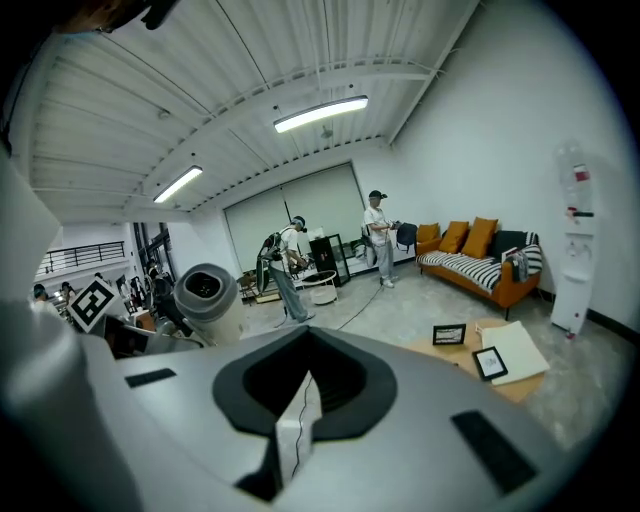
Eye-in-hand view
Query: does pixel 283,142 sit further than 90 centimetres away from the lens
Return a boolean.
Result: True
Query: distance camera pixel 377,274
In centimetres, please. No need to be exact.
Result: 297 centimetres.
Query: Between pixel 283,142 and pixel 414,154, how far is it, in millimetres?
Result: 2379 millimetres.
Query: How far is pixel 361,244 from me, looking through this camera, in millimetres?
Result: 3230 millimetres.
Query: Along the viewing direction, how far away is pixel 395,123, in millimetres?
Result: 2082 millimetres.
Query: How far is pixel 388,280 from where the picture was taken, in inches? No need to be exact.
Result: 91 inches.
